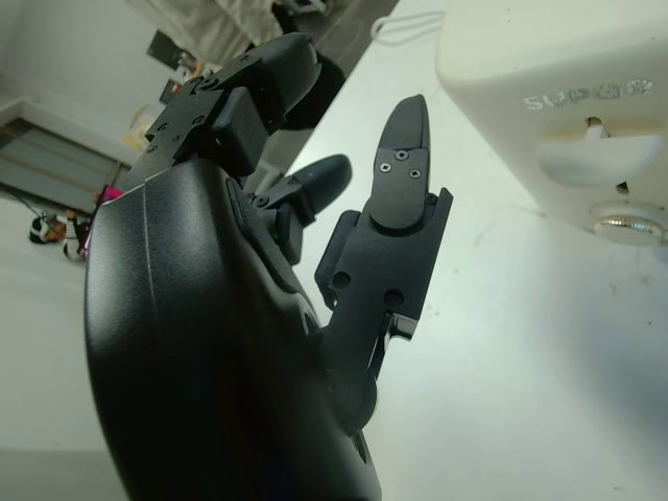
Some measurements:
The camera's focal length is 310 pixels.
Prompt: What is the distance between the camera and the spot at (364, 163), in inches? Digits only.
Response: 15.3

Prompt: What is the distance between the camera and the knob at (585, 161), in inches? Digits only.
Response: 4.2

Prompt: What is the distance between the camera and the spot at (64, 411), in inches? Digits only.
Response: 45.4

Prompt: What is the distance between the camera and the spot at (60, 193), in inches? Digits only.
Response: 109.3

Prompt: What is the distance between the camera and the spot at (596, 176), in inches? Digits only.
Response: 4.1

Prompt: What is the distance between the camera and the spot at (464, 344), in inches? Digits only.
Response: 9.0

